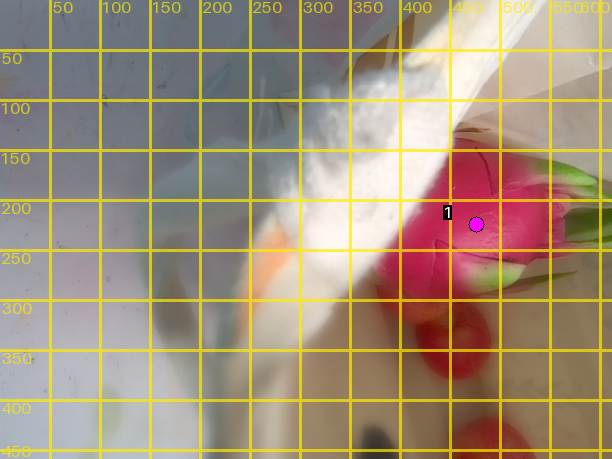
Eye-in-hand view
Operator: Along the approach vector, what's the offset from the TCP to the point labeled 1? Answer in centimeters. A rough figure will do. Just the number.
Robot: 9
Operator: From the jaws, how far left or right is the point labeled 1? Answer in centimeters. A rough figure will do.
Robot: right 7
